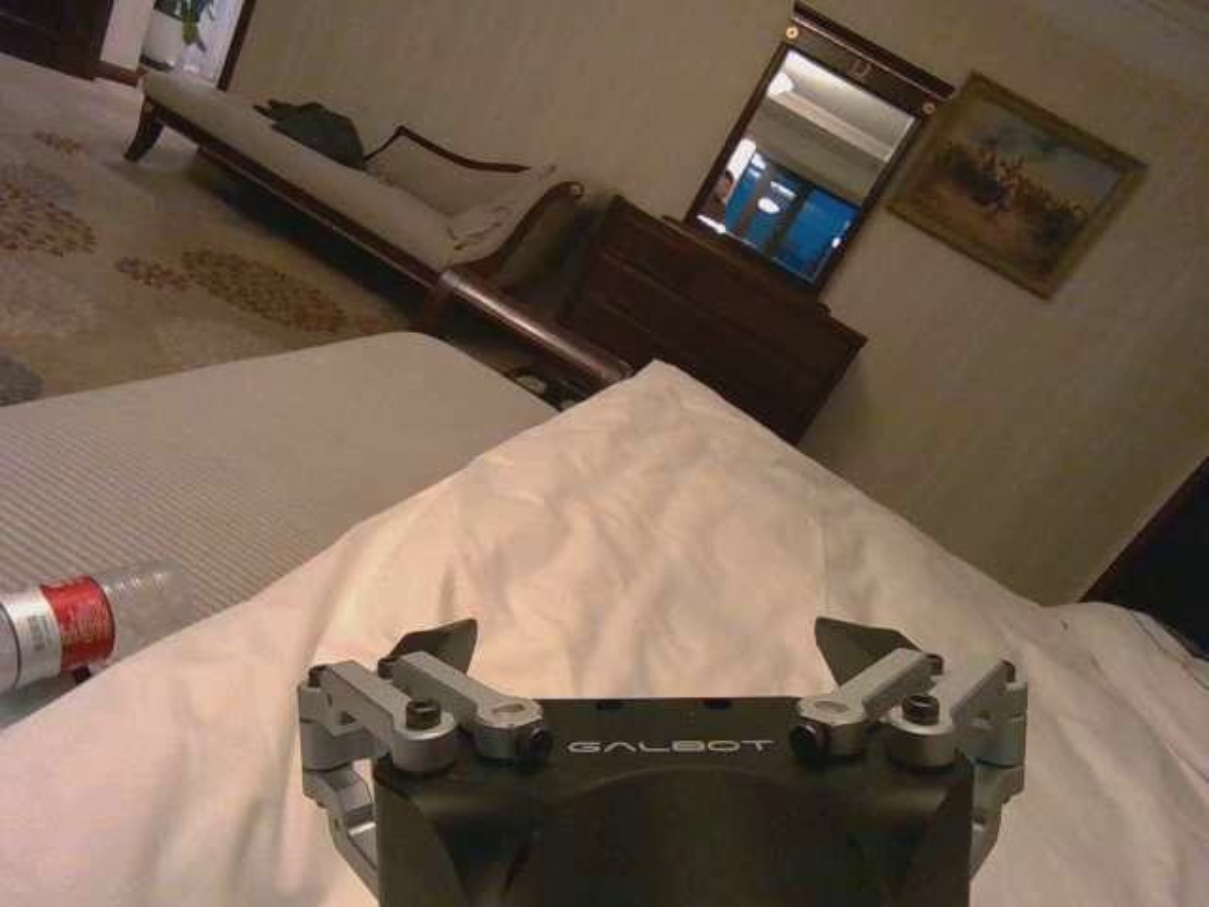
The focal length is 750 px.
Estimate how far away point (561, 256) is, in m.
3.221
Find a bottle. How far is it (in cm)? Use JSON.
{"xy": [78, 624], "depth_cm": 49.9}
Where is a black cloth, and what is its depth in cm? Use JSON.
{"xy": [325, 131], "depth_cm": 324.1}
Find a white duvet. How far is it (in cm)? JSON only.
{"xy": [645, 547], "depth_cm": 77.4}
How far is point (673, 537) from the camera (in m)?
0.842
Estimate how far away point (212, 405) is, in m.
0.939
